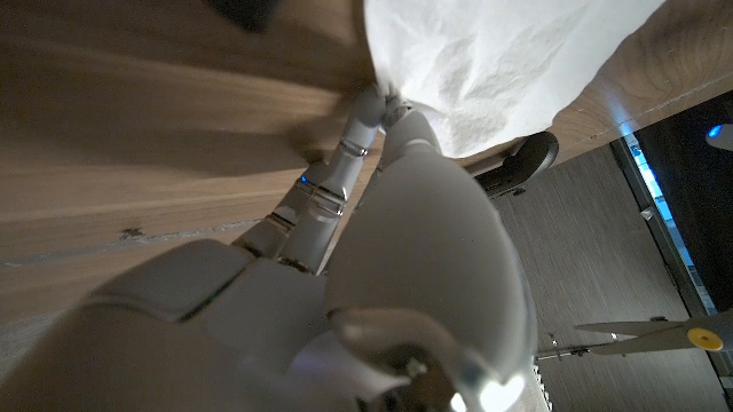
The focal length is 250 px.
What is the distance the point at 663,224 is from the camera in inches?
46.02

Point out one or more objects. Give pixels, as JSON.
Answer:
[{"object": "tissue", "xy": [503, 57]}]

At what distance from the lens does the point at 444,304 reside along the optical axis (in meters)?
0.047

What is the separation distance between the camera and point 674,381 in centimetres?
120.5

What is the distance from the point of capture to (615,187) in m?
1.250

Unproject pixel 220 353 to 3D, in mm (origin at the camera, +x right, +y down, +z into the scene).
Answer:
(-28, 24, 48)

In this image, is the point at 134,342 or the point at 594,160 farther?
the point at 594,160

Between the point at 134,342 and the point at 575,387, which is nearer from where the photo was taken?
the point at 134,342

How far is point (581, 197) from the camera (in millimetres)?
1323

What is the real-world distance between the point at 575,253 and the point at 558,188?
0.334 metres

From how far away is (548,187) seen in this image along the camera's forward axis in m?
1.392

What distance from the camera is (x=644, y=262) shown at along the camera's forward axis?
1225mm

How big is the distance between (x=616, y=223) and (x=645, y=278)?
0.268 meters

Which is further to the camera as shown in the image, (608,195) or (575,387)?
(575,387)

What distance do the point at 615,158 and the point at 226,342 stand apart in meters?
1.713

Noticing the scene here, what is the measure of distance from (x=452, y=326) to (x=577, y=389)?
1984 millimetres

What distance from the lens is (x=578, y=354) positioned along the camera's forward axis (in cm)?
138.7

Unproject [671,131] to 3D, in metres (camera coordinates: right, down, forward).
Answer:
(1.266, -0.326, 1.075)
